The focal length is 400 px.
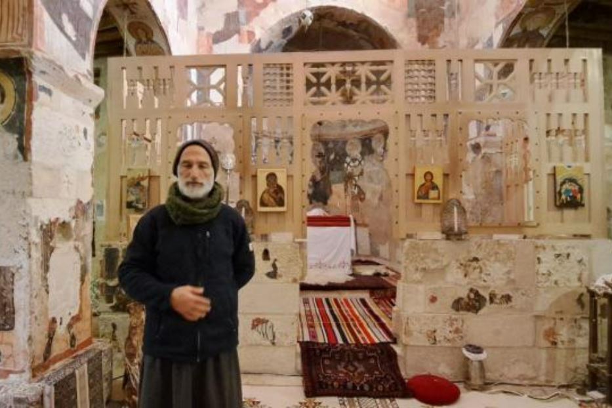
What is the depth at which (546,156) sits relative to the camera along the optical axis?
162 inches

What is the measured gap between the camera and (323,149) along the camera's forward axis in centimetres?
1140

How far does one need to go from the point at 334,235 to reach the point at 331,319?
3.59 metres

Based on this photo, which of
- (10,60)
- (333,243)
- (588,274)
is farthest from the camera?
(333,243)

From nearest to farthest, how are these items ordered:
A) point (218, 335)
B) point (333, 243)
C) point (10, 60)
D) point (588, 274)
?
point (218, 335) < point (10, 60) < point (588, 274) < point (333, 243)

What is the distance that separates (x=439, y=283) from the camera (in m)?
3.96

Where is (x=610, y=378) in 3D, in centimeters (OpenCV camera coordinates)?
(262, 150, 346)

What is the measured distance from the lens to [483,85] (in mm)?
4652

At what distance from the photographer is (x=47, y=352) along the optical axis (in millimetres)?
2668

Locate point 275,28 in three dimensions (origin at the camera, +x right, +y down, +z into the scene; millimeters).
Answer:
(-573, -3331, 7629)

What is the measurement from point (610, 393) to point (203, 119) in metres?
4.56

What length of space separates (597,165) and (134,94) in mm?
4850

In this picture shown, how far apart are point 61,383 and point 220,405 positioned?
1238 mm

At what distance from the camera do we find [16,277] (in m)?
2.51

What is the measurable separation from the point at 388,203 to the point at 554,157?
6.51 meters

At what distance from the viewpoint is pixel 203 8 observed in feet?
24.5

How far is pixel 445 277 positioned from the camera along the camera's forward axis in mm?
3967

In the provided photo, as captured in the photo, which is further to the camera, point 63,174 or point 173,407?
point 63,174

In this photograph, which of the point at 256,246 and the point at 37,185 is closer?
the point at 37,185

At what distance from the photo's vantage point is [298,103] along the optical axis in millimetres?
4242

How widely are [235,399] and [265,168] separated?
248 centimetres

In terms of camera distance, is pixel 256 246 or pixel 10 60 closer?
pixel 10 60

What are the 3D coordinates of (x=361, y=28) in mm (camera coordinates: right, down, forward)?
(1144, -3644, 8344)
